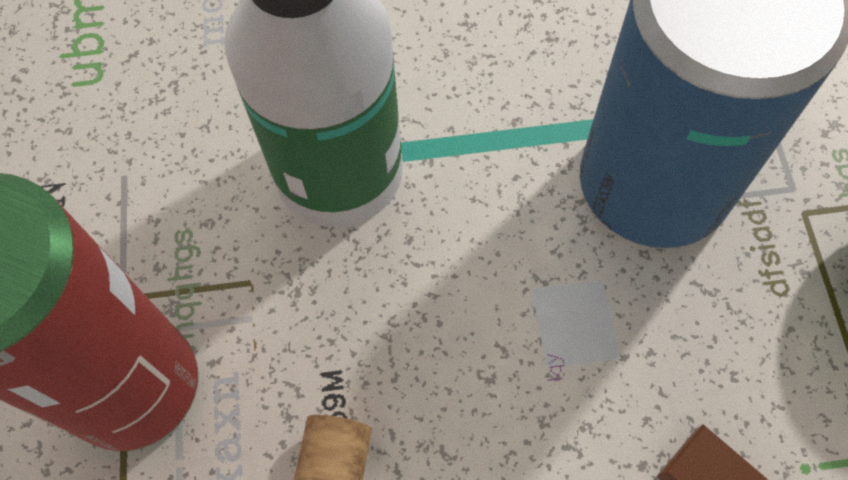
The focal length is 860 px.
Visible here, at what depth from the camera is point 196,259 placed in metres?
0.36

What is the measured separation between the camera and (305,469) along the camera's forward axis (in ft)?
1.00

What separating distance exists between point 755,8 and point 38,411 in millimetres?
250

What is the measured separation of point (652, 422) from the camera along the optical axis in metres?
0.33

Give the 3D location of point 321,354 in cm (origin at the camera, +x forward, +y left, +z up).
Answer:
(34.5, 4.1, -4.6)

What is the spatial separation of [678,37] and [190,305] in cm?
21.7

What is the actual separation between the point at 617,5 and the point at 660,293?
5.76 inches

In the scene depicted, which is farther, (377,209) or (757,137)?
(377,209)

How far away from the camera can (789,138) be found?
0.38m

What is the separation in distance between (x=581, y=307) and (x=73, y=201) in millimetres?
223

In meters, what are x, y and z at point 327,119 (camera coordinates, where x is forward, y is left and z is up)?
(0.289, 0.032, 0.040)

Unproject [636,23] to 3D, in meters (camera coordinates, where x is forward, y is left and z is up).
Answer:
(0.264, -0.065, 0.066)

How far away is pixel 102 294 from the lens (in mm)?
242

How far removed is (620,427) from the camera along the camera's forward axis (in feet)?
1.09

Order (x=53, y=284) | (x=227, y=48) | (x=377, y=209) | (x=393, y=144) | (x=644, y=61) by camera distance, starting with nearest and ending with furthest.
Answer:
(x=53, y=284) → (x=644, y=61) → (x=227, y=48) → (x=393, y=144) → (x=377, y=209)

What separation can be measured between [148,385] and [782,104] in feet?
0.73

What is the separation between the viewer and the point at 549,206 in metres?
0.37

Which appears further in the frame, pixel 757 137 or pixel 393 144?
pixel 393 144

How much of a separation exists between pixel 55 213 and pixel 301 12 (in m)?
0.09

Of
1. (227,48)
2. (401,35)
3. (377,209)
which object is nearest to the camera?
(227,48)

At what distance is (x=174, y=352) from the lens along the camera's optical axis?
0.31m

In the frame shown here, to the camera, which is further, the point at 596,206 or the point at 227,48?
the point at 596,206

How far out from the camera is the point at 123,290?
0.854 ft
